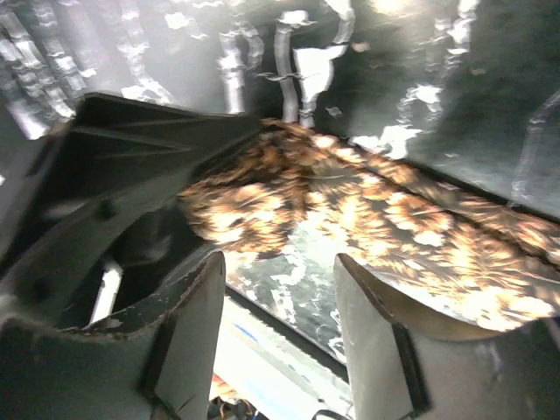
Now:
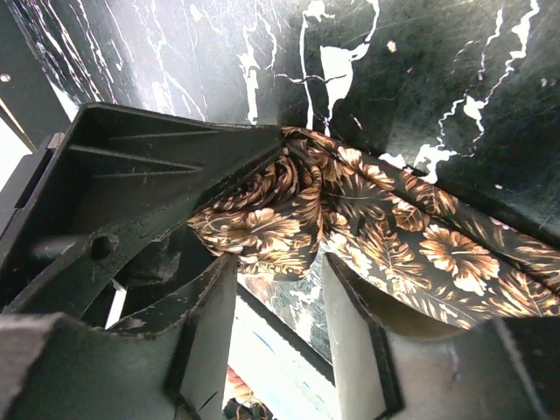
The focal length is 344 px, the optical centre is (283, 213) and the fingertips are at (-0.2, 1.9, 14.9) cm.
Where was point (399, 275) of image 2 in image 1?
[371, 240]
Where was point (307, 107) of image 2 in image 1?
[282, 103]
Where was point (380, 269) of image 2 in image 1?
[355, 238]
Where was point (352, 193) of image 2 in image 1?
[325, 174]
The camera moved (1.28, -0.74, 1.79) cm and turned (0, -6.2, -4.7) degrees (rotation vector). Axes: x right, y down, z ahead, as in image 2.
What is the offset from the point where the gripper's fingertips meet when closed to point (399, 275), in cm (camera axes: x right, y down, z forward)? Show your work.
Same point in image 1: (371, 240)
Lens distortion: small
Without the rotation = (371, 240) rotated by (0, 6.2, 4.7) degrees = (409, 250)
Disparity in y = 250 − 275 = -25 px
Pixels from centre = 250 − 213 = 37 px
Depth = (focal length × move down − pixels from centre × move ahead) ÷ disparity = (344 × (-0.74) − 37 × 1.79) ÷ (-25) = (-254.56 − 66.23) ÷ (-25) = -320.79 ÷ (-25) = 12.8 cm
Right of the camera = (x − centre x) × depth ÷ focal length = (399 − 283) × 12.8 ÷ 344 = 4.3 cm
Down from the camera = (y − centre y) × depth ÷ focal length = (275 − 213) × 12.8 ÷ 344 = 2.3 cm
From the fingertips = (right, down, depth) − fingertips = (4.3, 2.3, 12.8) − (-0.2, 1.9, 14.9) = (4.5, 0.4, -2.1) cm
Between the fingers? maybe
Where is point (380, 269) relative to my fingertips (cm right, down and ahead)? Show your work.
Same point in image 1: (355, 238)
Lens distortion: small
Without the rotation = (355, 238) rotated by (0, 6.2, 4.7) degrees = (392, 246)
Disparity in y = 246 − 269 = -23 px
Pixels from centre = 246 − 213 = 33 px
Depth = (focal length × move down − pixels from centre × move ahead) ÷ disparity = (344 × (-0.74) − 33 × 1.79) ÷ (-23) = (-254.56 − 59.07) ÷ (-23) = -313.63 ÷ (-23) = 13.6 cm
Right of the camera = (x − centre x) × depth ÷ focal length = (380 − 283) × 13.6 ÷ 344 = 3.8 cm
Down from the camera = (y − centre y) × depth ÷ focal length = (269 − 213) × 13.6 ÷ 344 = 2.2 cm
From the fingertips = (right, down, depth) − fingertips = (3.8, 2.2, 13.6) − (-0.2, 1.9, 14.9) = (4.0, 0.3, -1.3) cm
Between the fingers? maybe
